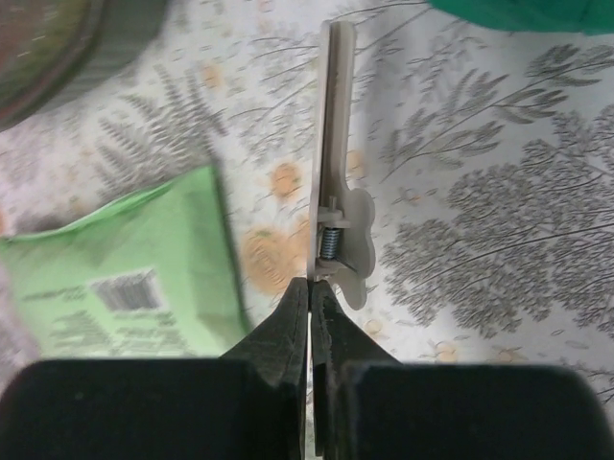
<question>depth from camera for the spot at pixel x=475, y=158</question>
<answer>approx. 7.7 inches</answer>
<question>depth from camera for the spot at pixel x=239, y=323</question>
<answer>approx. 10.9 inches</answer>
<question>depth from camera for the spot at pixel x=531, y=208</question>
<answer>approx. 7.4 inches</answer>
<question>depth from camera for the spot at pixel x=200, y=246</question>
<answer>approx. 10.1 inches</answer>
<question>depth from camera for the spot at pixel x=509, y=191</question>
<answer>approx. 7.5 inches</answer>
